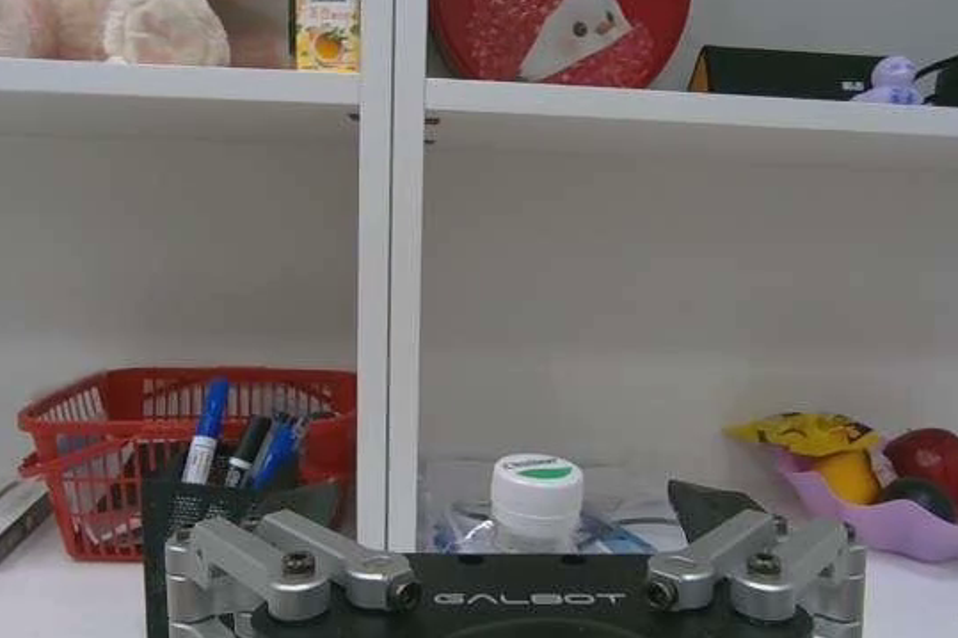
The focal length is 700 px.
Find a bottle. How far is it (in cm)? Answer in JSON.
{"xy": [537, 489], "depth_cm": 23.7}
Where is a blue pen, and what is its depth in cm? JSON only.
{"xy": [201, 454], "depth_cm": 45.1}
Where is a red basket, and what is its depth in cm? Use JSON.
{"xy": [107, 430], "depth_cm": 48.2}
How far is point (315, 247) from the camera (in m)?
0.649
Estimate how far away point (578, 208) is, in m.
0.665
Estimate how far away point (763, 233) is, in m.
0.683
